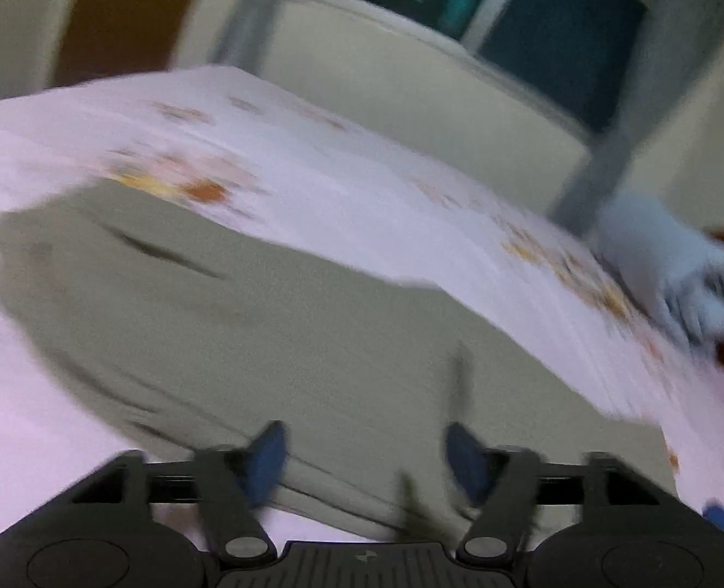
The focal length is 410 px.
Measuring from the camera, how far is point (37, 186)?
28.1 centimetres

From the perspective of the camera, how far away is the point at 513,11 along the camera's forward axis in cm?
142.2

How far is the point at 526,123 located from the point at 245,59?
1.241 m

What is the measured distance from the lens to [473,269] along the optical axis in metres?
0.537

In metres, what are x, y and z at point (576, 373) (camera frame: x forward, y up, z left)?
(0.428, -0.090, -0.254)

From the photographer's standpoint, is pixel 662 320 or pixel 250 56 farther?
pixel 250 56

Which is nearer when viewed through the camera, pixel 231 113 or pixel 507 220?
pixel 231 113

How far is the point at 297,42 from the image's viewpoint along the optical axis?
1507mm

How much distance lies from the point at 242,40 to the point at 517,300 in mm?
1492

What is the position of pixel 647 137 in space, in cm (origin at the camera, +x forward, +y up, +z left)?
(148.3, 78.1, -133.8)

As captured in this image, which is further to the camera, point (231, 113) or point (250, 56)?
point (250, 56)

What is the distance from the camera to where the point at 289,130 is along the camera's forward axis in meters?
0.784

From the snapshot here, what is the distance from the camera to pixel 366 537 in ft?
0.535

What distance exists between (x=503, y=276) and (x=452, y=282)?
0.146 metres

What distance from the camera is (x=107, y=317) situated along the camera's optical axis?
191mm

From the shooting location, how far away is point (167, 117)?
0.562 m

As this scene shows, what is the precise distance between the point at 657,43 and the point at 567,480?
210.9 centimetres
